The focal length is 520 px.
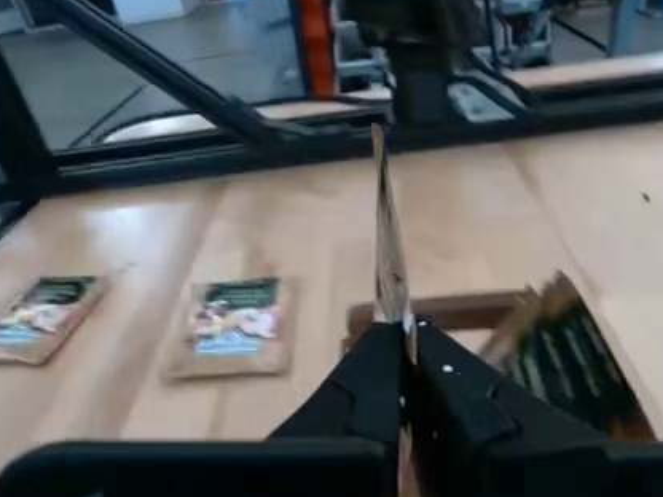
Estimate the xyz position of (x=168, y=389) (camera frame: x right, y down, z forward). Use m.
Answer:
(-0.081, 0.070, 0.259)

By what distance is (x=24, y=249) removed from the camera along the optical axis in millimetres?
406

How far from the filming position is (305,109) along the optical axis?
0.570 m

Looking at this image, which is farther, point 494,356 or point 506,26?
point 506,26

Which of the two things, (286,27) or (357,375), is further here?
(286,27)

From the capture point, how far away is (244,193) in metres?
0.427

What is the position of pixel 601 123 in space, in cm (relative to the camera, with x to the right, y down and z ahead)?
(22.6, -10.5, 42.5)

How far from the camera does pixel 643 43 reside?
290.1cm

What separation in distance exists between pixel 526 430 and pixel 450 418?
12 mm

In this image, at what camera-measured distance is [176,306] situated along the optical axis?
1.034ft

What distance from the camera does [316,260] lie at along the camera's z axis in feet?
1.090

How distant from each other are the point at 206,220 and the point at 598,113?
1.086 feet

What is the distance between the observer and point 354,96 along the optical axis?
577 mm

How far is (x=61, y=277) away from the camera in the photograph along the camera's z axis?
0.357 meters

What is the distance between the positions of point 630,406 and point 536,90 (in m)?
0.404

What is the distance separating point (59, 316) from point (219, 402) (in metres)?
0.137

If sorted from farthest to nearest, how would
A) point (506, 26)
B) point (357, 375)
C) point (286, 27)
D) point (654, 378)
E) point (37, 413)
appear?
point (286, 27)
point (506, 26)
point (37, 413)
point (654, 378)
point (357, 375)

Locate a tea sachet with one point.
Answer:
[386, 244]
